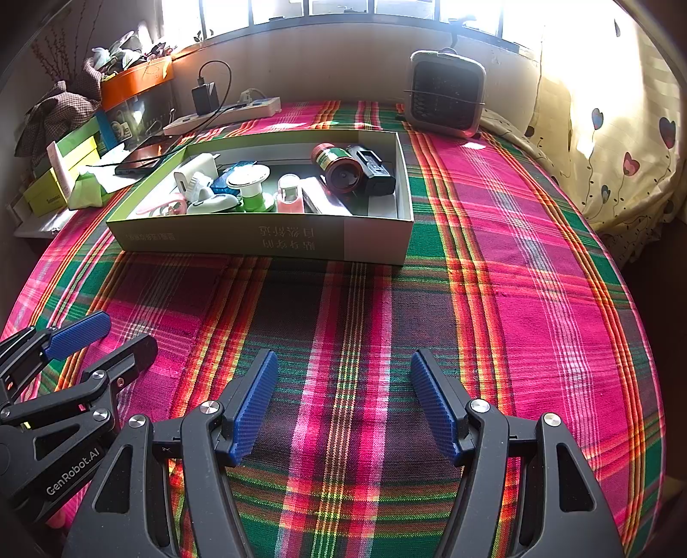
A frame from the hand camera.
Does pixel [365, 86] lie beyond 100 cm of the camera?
nope
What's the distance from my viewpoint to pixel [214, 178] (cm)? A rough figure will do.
23 cm
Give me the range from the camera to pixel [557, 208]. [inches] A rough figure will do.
9 in
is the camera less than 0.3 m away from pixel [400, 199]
yep
